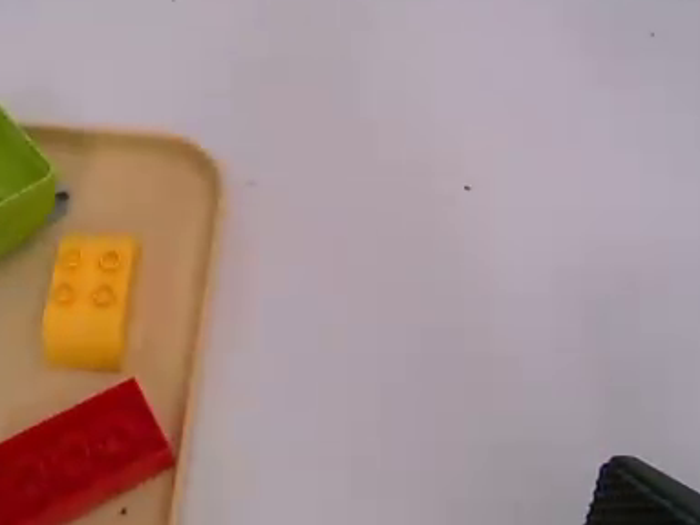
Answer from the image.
Input: Give me the width of the yellow brick seen at (92,299), please. (Unit: inches)
Output: 1.3 in
Input: Longest side of the yellow brick seen at (92,299) — how long (inches)?
Output: 2.3 in
Input: Range to the red brick seen at (74,463) (inches)?
Output: 9.8 in
Input: Please give distance of the yellow brick seen at (92,299) from the red brick seen at (74,463). (Unit: inches)
Output: 2.6 in
